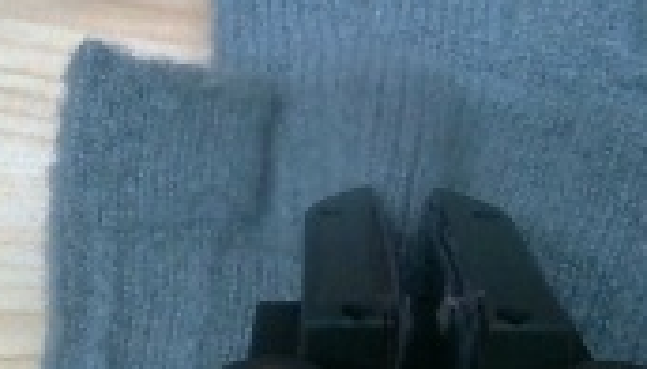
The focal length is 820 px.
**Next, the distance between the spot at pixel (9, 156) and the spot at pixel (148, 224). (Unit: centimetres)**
5.6 cm

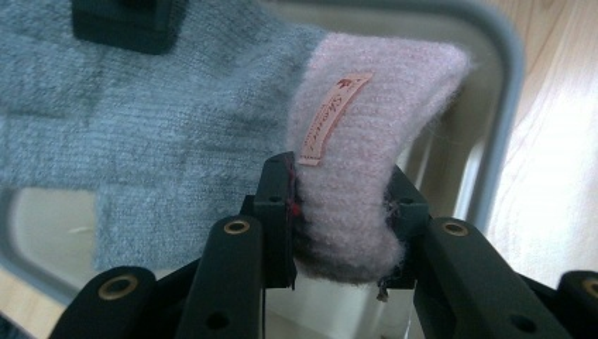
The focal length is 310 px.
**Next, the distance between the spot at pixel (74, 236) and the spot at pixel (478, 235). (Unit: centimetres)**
26.0 cm

